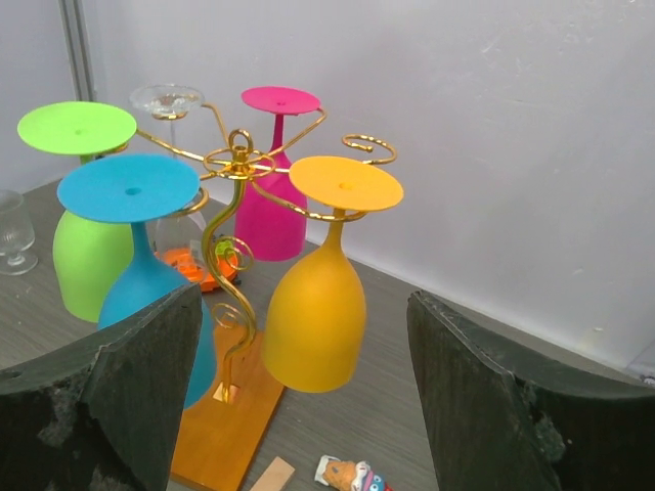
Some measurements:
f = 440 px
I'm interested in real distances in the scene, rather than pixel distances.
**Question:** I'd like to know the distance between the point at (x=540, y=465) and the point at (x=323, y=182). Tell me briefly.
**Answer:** roughly 236 mm

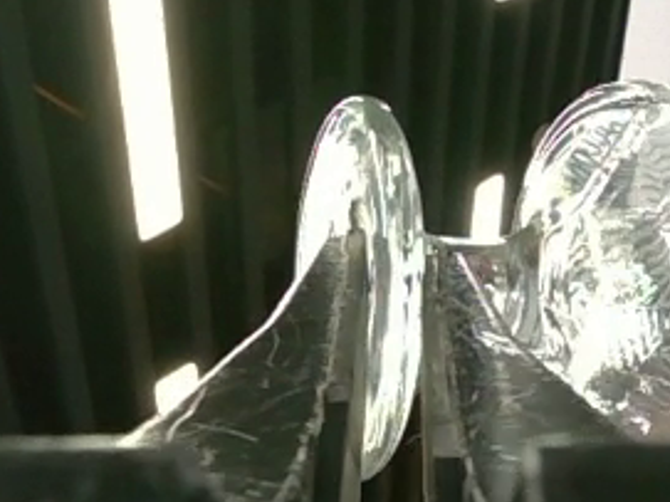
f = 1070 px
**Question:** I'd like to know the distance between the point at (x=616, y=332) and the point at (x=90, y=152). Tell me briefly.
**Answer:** roughly 1997 mm

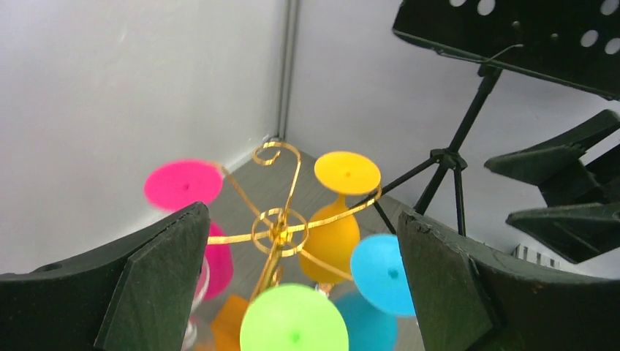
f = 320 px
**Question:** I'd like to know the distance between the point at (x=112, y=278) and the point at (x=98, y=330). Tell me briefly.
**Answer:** roughly 11 mm

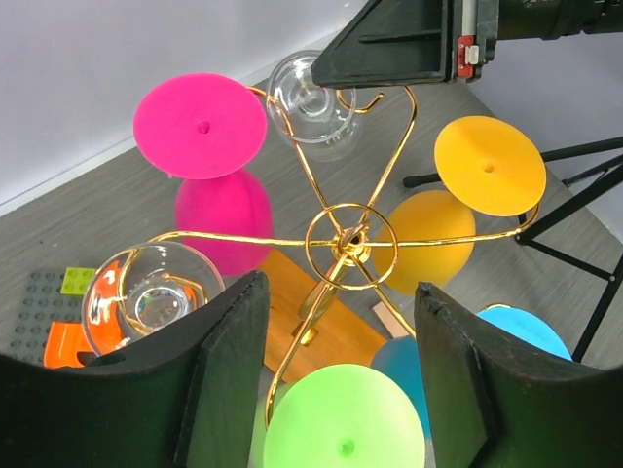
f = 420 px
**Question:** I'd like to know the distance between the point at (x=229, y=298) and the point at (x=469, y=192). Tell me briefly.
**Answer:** roughly 184 mm

